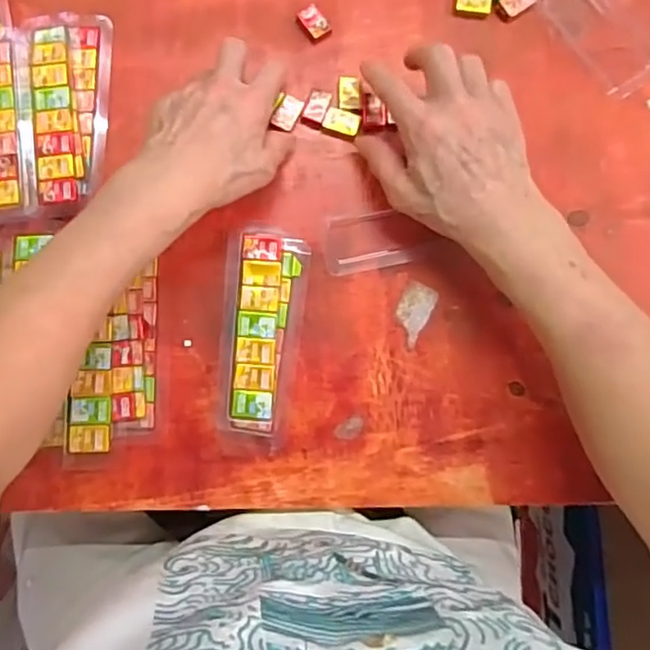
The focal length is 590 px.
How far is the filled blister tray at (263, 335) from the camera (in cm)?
40.5
